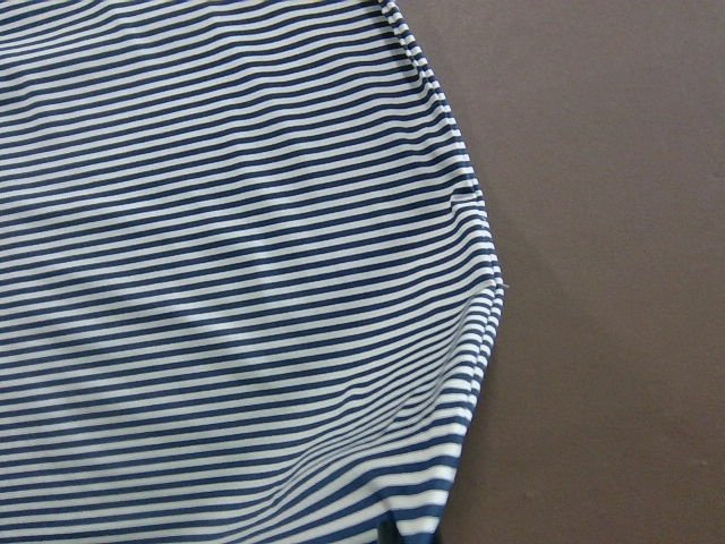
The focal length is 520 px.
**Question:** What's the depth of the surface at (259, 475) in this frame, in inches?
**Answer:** 9.5 in

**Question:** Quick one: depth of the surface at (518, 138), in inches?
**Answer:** 9.9 in

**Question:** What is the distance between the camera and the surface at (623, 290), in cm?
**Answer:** 23.7 cm

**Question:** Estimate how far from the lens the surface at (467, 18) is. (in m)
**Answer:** 0.260 m

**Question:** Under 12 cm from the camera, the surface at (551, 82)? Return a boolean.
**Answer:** False

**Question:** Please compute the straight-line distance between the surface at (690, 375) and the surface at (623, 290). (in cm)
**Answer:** 4.6 cm

